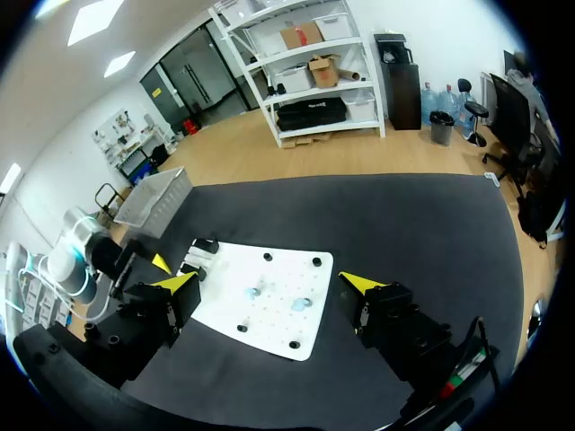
Range to pixel (211, 134)?
[A] 137.5 inches
[B] 82.2 inches
Answer:
[A] 137.5 inches
Report the point-to-point distance between pixel (176, 140) and pixel (299, 49).
[A] 77.9 inches
[B] 114.2 inches
[C] 167.4 inches
Answer:
[C] 167.4 inches
In this picture, how far from the camera is pixel (253, 313)?
[A] 9.7 inches
[B] 16.4 inches
Answer:
[A] 9.7 inches
Along the viewing direction, how far away is pixel (370, 262)?
[A] 9.3 inches
[B] 20.1 inches
Answer:
[A] 9.3 inches
Looking at this photo, is pixel (366, 219) farther from the camera than pixel (337, 53)?
[A] No
[B] Yes
Answer:
[A] No
how far away is pixel (176, 140) from the camera in this shot
[A] 292.6 inches
[B] 170.6 inches
Answer:
[B] 170.6 inches
How far are pixel (253, 313) and pixel (370, 262) from each other?
[A] 3.3 inches
[B] 15.5 inches
[C] 7.2 inches
[D] 1.6 inches
Answer:
[C] 7.2 inches
